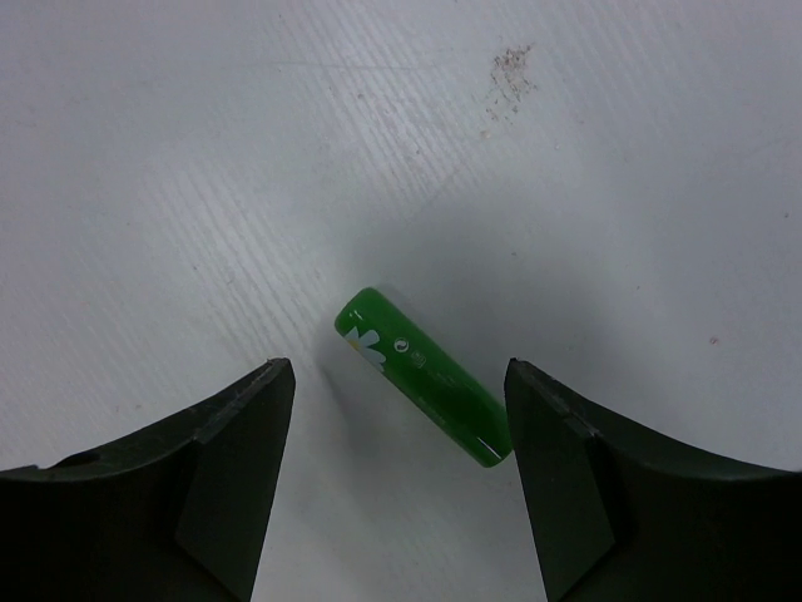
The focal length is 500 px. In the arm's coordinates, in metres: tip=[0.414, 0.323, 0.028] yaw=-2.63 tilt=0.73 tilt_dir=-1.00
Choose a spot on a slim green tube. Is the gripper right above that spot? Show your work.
Slim green tube: at (399, 350)
Going straight down, the gripper lands at: (397, 366)
Offset right in the image ≈ 0.001 m
Offset up in the image ≈ 0.005 m
Image right, in the arm's axes = (cos(yaw), sin(yaw)) = (cos(-2.63), sin(-2.63)) = (-0.872, -0.490)
Image up, in the arm's axes = (-sin(yaw), cos(yaw)) = (0.490, -0.872)
Move = offset right · image right + offset up · image up = 0.001 · (-0.872, -0.490) + 0.005 · (0.490, -0.872) = (0.002, -0.005) m
New position = tip + move = (0.414, 0.323) + (0.002, -0.005) = (0.416, 0.318) m
Distance to move = √(0.002² + (-0.005)²) = 0.005 m
Lined up (within 0.02 m)? 0.005 < 0.02, so yes
